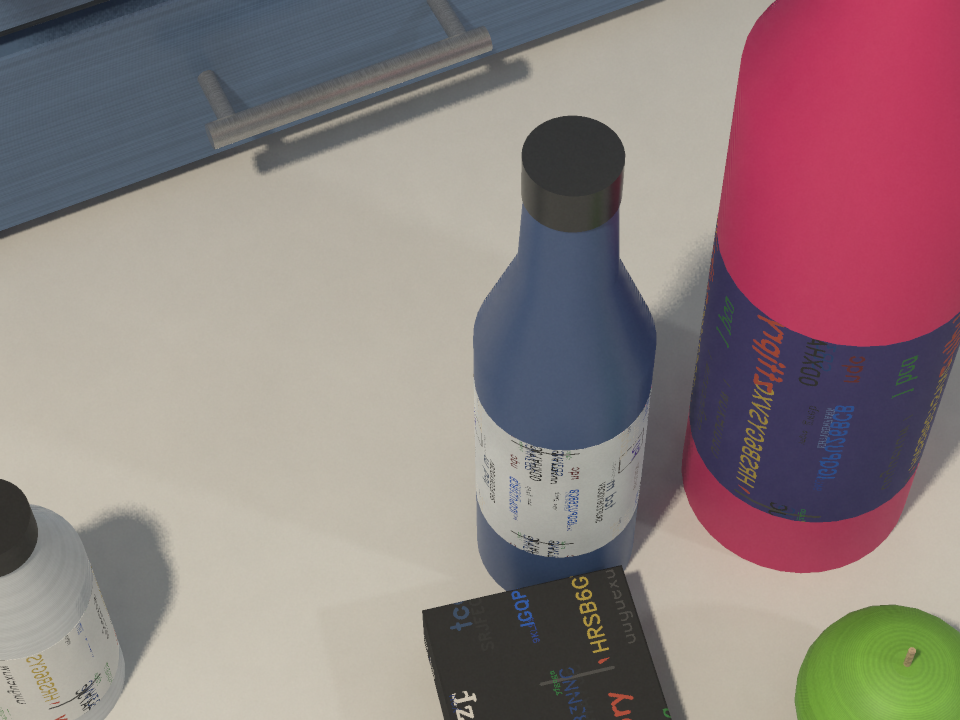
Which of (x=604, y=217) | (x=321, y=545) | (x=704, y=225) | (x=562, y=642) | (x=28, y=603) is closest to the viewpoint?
(x=604, y=217)

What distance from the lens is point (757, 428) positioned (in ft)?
2.285

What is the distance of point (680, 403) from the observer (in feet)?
2.656

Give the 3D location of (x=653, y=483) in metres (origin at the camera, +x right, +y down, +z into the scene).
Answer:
(0.068, 0.048, 0.789)

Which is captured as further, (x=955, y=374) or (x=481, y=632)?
(x=955, y=374)

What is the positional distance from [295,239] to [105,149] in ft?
0.286

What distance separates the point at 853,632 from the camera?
27.25 inches

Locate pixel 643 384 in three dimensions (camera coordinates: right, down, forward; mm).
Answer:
(53, 8, 657)

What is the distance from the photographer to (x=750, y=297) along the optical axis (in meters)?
0.646

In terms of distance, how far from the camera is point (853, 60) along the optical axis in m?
0.560

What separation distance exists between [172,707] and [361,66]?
0.288 meters

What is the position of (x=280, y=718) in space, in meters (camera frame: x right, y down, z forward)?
(-0.073, 0.131, 0.737)

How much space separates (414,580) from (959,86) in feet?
1.001

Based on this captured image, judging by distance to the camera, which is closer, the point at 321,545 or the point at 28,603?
the point at 28,603

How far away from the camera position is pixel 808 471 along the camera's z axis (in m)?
0.704

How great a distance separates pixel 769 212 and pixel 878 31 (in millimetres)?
74

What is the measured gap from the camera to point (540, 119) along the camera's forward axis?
35.08 inches

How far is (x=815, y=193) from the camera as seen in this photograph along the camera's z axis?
584 mm

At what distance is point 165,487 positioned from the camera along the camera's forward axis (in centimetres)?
79.0

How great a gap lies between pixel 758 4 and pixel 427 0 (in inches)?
6.69

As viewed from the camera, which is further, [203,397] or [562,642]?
[203,397]

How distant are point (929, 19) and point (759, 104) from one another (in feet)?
0.194

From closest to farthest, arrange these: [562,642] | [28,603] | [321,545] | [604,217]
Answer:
[604,217] → [28,603] → [562,642] → [321,545]
